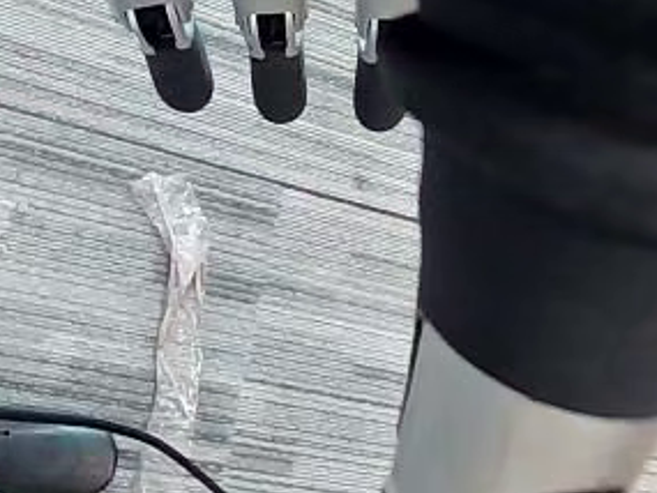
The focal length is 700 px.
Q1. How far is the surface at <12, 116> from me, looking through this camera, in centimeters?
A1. The depth is 59 cm.

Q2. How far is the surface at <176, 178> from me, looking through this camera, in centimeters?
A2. The depth is 63 cm.

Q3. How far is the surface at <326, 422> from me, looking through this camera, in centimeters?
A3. The depth is 65 cm.

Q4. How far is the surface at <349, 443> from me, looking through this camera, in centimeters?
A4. The depth is 66 cm.

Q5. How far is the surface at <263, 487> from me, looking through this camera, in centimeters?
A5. The depth is 63 cm.

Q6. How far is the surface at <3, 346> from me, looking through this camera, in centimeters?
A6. The depth is 57 cm.

